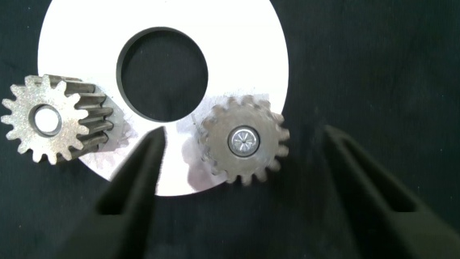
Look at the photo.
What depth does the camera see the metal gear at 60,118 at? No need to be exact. 5 inches
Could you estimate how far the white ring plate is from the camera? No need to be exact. 5 inches
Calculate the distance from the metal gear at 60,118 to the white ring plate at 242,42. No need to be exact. 4 inches
